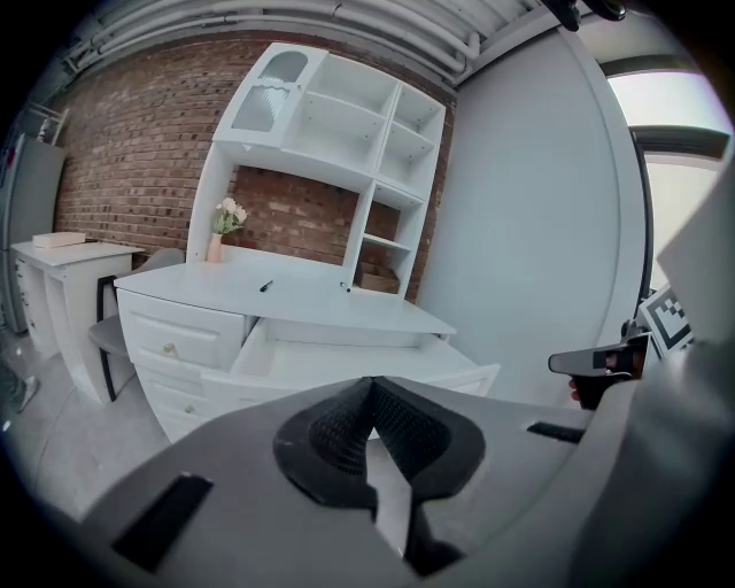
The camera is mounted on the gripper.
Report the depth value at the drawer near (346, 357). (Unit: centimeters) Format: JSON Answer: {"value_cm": 46.9}
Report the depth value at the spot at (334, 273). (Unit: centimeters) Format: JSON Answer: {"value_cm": 95.0}
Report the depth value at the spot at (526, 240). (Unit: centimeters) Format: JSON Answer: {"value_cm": 59.1}
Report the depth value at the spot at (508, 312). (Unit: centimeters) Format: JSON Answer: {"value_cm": 64.7}
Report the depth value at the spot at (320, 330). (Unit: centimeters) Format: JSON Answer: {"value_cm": 49.5}
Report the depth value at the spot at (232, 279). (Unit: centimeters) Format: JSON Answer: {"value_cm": 48.2}
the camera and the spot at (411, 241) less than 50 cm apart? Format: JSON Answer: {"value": false}
